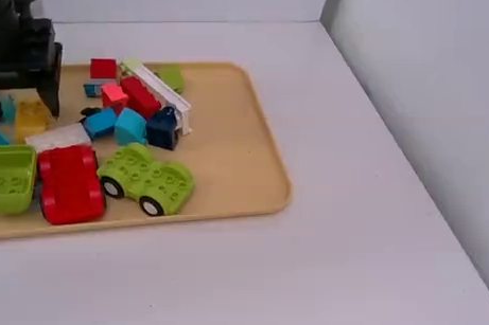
Input: Which direction of camera yaw, left or right, would bring the yellow plastic block @ 33,115 closer to the middle of the image?
Output: Left
Input: If you edit the photo so the yellow plastic block @ 33,115 and the green car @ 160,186 trade places, would the green car then be on the left or right of the yellow plastic block @ 33,115?
Output: Left
Input: If you cut the photo in half but wanted to keep the green car, which half would you keep, right or left?
Output: Left
